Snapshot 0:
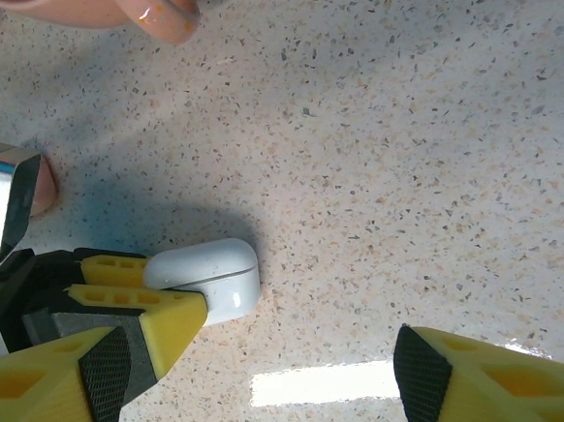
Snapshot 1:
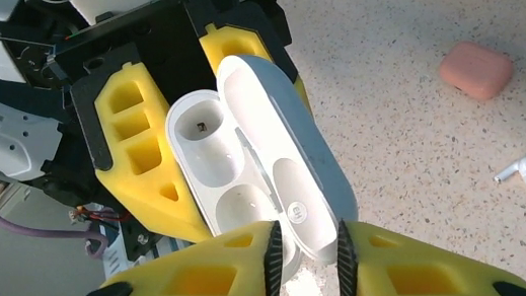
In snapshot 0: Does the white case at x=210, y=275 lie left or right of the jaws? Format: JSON {"result": "left"}
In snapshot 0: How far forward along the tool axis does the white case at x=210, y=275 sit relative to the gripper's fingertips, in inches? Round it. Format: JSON {"result_in": 3}
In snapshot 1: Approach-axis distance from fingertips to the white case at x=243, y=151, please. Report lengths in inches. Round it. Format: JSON {"result_in": 1}
